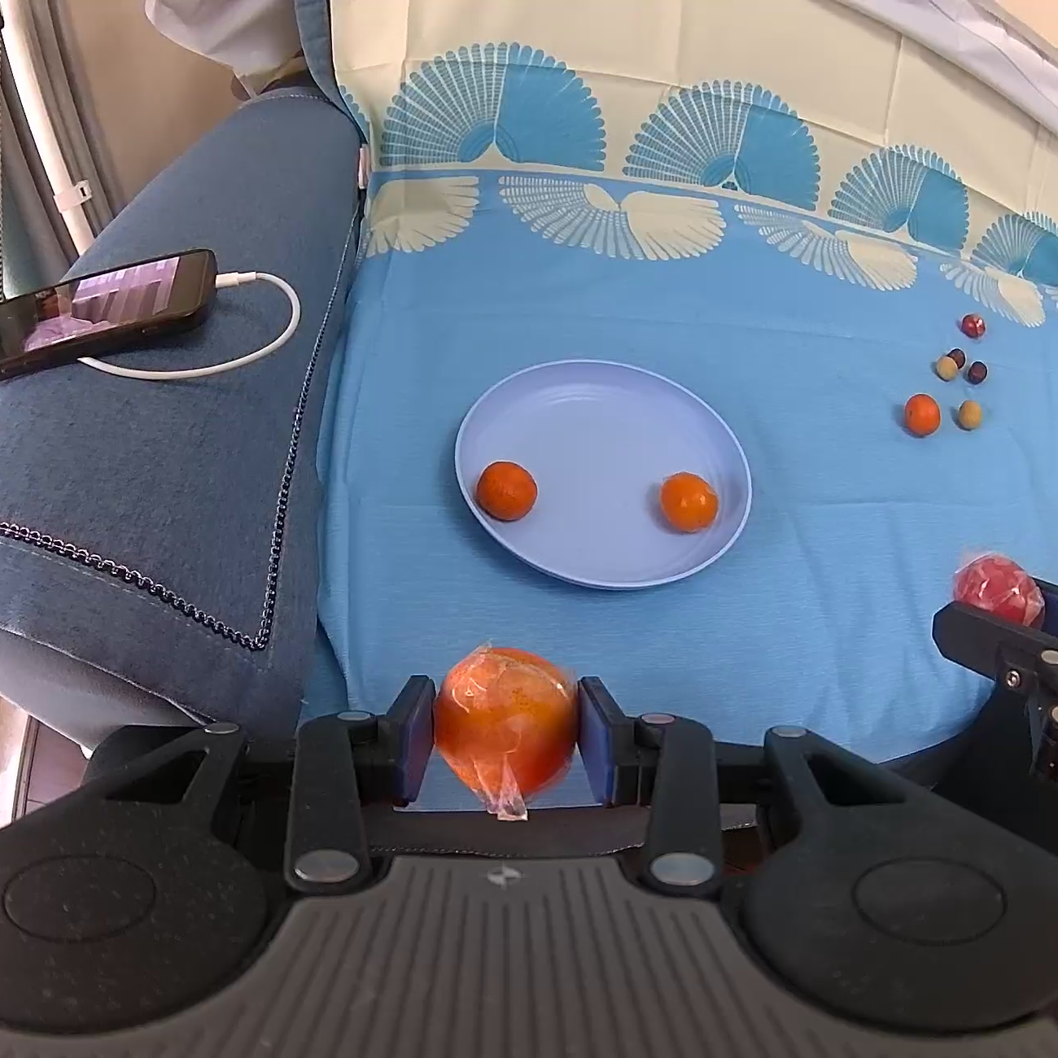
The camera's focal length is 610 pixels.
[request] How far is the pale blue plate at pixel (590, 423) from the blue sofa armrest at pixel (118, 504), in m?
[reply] 0.325 meters.
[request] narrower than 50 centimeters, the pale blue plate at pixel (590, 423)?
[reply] Yes.
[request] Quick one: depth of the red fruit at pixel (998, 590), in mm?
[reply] 147 millimeters.
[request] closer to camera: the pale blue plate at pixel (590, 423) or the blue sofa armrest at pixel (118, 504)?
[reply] The blue sofa armrest.
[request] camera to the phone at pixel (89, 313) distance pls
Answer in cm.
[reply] 25.4 centimeters.
